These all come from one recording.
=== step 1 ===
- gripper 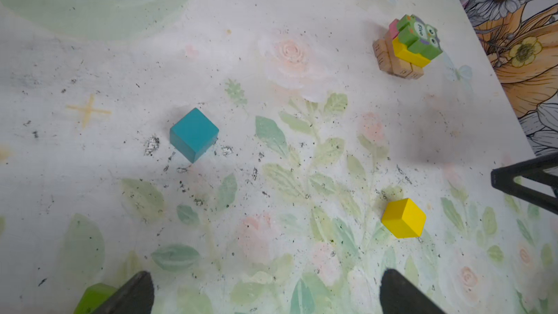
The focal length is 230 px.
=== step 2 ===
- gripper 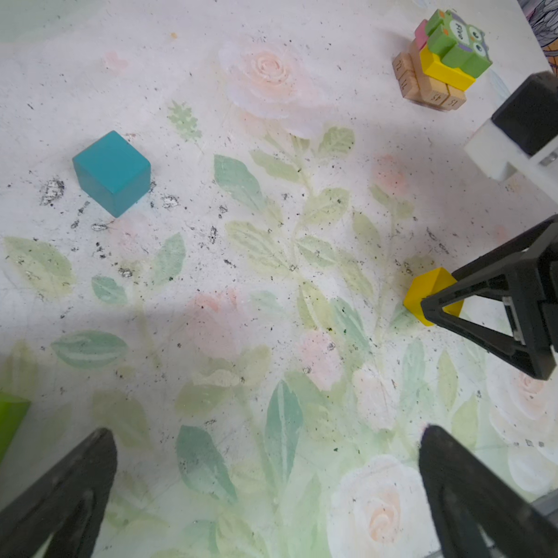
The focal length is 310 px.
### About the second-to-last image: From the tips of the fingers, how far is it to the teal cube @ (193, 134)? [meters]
Around 0.143 m

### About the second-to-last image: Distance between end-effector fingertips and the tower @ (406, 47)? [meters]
Around 0.395 m

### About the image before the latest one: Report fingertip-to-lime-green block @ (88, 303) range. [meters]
Around 0.126 m

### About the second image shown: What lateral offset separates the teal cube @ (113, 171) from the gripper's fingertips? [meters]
Left by 0.089 m

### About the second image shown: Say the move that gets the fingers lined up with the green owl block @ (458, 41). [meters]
Right by 0.197 m / up by 0.138 m

